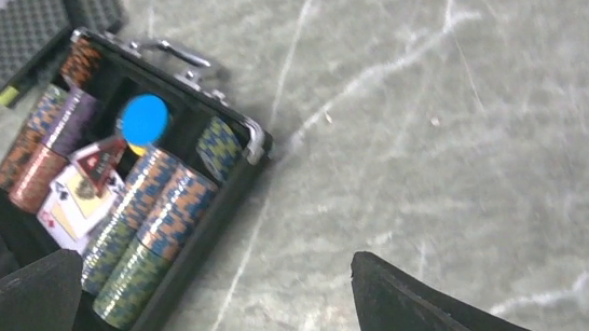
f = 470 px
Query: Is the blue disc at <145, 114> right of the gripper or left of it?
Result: Left
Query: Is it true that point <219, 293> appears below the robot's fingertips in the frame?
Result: Yes
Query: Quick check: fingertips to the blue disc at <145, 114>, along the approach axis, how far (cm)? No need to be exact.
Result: 26 cm
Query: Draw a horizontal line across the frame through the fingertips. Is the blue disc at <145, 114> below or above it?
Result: Above
